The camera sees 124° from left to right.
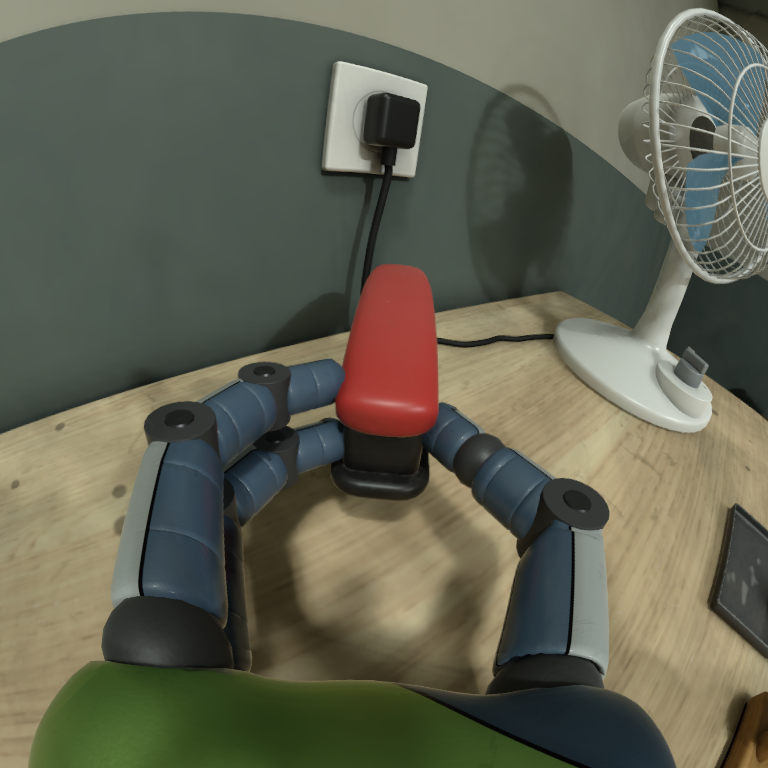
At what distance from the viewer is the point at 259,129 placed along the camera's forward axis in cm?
17.6

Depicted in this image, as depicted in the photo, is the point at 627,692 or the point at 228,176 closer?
the point at 627,692

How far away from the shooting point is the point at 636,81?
37.5cm

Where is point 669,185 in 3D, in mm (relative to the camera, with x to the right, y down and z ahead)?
(282, -196, 230)

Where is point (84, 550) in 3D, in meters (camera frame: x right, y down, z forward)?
(-0.141, 0.079, 0.112)

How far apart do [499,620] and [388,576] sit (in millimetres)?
52

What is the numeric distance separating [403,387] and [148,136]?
0.670 ft

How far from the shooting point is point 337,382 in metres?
0.112

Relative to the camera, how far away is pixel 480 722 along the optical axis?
2.4cm

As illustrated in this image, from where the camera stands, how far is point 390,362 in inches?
4.67

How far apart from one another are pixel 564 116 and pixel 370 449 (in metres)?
0.490

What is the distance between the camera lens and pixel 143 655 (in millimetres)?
26

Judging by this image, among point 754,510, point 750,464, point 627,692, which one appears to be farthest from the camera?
point 750,464

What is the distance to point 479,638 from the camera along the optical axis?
0.375ft

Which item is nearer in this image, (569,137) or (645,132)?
(645,132)

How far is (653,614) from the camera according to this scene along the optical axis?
115mm

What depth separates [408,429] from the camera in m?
0.111

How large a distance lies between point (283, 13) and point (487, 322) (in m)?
0.344

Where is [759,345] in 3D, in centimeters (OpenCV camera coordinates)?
(207.4, -21.3, 115.4)

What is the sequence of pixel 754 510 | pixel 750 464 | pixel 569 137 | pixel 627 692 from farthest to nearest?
pixel 569 137 > pixel 750 464 > pixel 754 510 > pixel 627 692

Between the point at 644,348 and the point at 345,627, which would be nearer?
the point at 345,627

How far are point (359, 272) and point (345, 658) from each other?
0.890ft

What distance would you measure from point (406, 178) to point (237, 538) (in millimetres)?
287
